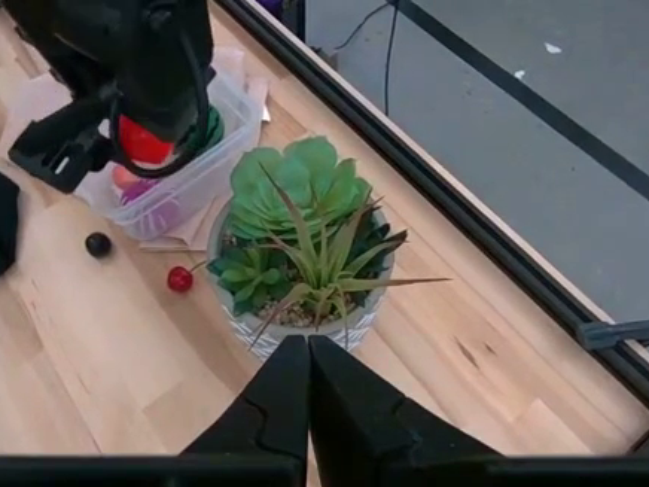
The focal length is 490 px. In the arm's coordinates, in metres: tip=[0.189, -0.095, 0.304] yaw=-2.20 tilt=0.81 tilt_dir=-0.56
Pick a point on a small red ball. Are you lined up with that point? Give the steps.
Small red ball: pixel (177, 277)
Going straight down, the gripper lands at: (311, 463)
Error right in the image ≈ -0.117 m
Error up in the image ≈ 0.159 m
Image right, in the arm's axes = (cos(yaw), sin(yaw)) = (cos(-2.20), sin(-2.20)) = (-0.589, -0.808)
Image up, in the arm's axes = (-sin(yaw), cos(yaw)) = (0.808, -0.589)
Move = error right × image right + error up × image up = -0.117 × (-0.589, -0.808) + 0.159 × (0.808, -0.589) = (0.197, 0.001) m
New position = tip + move = (0.189, -0.095) + (0.197, 0.001) = (0.386, -0.094) m
Distance to move = √(0.197² + 0.001²) = 0.197 m
Lined up (within 0.02 m)? 0.197 ≥ 0.02, so no
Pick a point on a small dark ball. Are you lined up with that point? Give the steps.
Small dark ball: pixel (98, 244)
Going straight down, the gripper lands at: (311, 463)
Error right in the image ≈ -0.197 m
Error up in the image ≈ 0.196 m
Image right, in the arm's axes = (cos(yaw), sin(yaw)) = (cos(-2.20), sin(-2.20)) = (-0.589, -0.808)
Image up, in the arm's axes = (-sin(yaw), cos(yaw)) = (0.808, -0.589)
Move = error right × image right + error up × image up = -0.197 × (-0.589, -0.808) + 0.196 × (0.808, -0.589) = (0.274, 0.044) m
New position = tip + move = (0.189, -0.095) + (0.274, 0.044) = (0.463, -0.051) m
Distance to move = √(0.274² + 0.044²) = 0.278 m
Lined up (within 0.02 m)? 0.278 ≥ 0.02, so no
